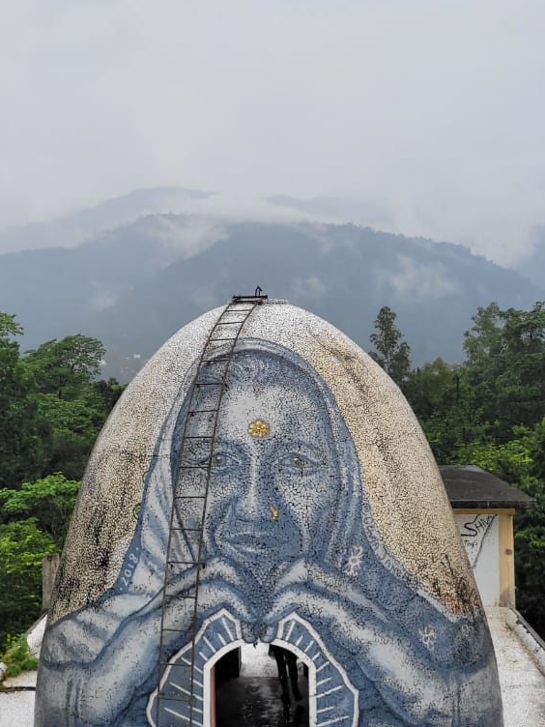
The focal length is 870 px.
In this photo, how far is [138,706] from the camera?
33.1ft

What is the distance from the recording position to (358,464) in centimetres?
1066

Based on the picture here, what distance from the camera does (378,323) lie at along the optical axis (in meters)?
46.1

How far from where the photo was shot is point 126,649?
10.3 metres

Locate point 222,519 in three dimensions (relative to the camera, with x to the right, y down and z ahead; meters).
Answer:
(-0.60, 1.86, 10.35)

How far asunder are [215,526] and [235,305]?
3.52 metres

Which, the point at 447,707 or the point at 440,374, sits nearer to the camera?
the point at 447,707

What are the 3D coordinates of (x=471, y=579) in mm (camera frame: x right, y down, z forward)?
(2634, 2872, 11670)

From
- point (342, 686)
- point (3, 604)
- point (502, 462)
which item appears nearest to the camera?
point (342, 686)

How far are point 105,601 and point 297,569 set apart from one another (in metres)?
2.42

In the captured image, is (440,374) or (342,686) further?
(440,374)

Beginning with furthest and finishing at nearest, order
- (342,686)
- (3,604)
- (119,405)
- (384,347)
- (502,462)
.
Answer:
(384,347) → (502,462) → (3,604) → (119,405) → (342,686)

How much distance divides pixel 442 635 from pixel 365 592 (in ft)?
3.92

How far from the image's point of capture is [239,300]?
1261cm

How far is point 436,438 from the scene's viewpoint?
4066 centimetres

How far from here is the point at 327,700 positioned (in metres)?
9.94

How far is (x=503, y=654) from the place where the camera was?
16900mm

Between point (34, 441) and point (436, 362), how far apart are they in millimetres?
27523

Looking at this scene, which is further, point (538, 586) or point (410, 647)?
point (538, 586)

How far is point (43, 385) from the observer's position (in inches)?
1817

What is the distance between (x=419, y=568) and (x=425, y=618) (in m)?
0.57

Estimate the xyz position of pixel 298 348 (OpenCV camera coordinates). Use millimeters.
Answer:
(328, -191, 11249)

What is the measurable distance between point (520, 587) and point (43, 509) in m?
15.6
